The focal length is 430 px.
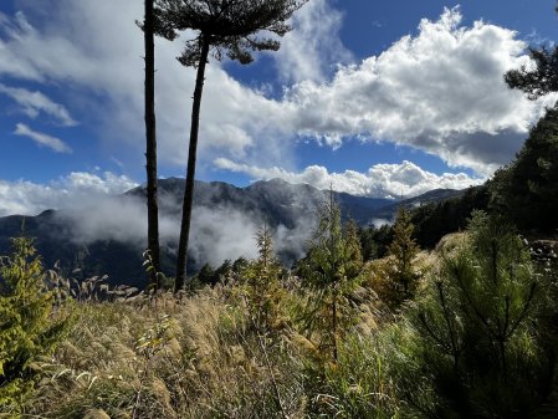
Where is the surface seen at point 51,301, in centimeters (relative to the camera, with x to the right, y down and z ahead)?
(-264, 107, 515)

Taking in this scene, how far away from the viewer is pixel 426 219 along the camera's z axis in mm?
61558

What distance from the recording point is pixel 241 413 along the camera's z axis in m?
3.66

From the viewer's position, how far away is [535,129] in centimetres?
1881

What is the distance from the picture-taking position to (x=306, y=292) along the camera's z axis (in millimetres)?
7264

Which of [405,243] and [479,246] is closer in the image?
[479,246]

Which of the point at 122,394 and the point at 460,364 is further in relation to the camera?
the point at 122,394

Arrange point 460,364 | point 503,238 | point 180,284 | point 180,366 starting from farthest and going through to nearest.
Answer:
point 180,284 → point 180,366 → point 503,238 → point 460,364

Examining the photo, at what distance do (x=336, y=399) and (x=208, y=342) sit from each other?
64.7 inches

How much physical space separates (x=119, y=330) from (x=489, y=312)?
5577 mm

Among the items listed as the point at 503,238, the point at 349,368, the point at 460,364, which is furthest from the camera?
the point at 349,368

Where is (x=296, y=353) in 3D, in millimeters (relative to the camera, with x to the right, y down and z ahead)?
(192, 1569, 4722)

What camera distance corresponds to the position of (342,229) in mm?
4835

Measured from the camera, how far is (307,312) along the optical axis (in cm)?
525

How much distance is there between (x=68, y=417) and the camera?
4.40m

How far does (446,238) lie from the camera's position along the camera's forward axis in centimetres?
1774

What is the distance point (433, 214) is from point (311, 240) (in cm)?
6128

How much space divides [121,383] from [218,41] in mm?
10680

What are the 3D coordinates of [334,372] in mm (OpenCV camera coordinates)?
(510, 1480, 3932)

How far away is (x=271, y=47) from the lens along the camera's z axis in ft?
44.3

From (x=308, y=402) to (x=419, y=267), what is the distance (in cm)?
686

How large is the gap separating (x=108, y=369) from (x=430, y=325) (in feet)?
12.4

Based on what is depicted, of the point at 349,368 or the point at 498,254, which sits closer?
the point at 498,254
